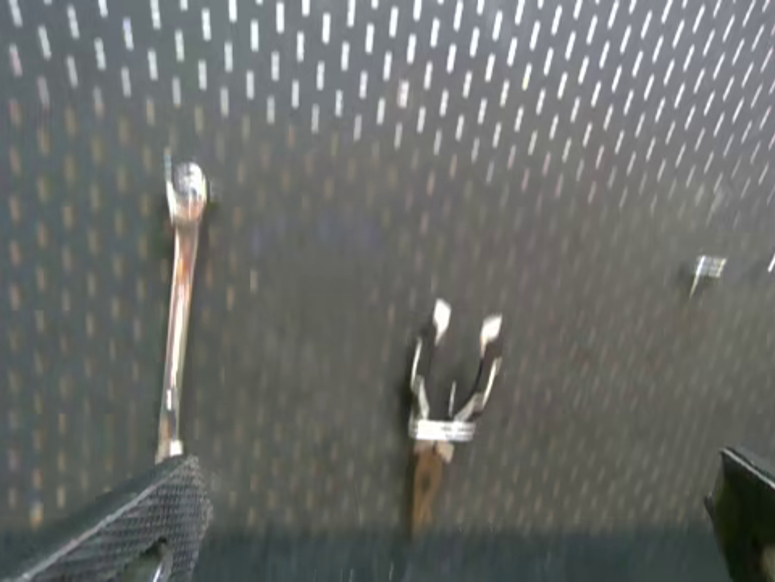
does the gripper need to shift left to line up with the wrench yes
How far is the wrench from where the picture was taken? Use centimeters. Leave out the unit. 30.6
